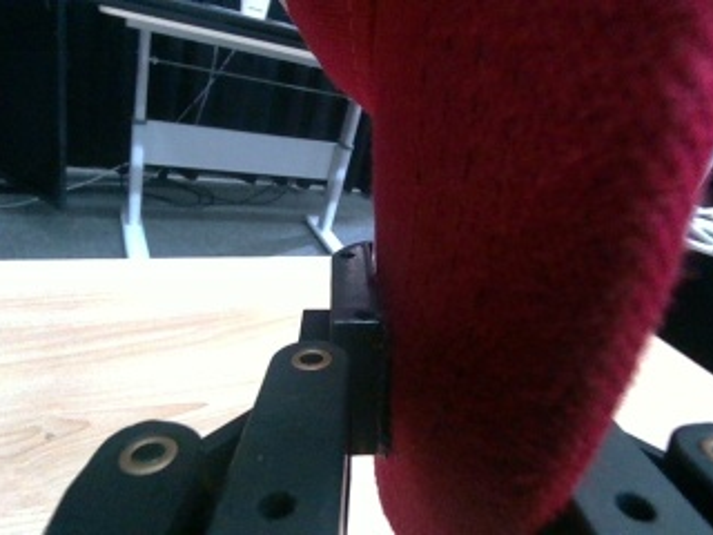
[request] Give me the range from the camera to the red fabric at 526,224.
[reply] 5.0 centimetres
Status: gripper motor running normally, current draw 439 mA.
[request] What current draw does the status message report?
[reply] The reported current draw is 439 mA.
[request] Which is at less depth: pixel 669,424 or pixel 34,455?
[reply] pixel 34,455
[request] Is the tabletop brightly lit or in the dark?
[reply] The tabletop is brightly lit, with some parts looking almost white.
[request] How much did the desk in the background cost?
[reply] Can't tell from the photo.
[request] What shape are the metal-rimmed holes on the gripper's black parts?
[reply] The metal-rimmed holes are round.
[request] What's the distance from my viewpoint to pixel 150,244?
[reply] 157.2 centimetres
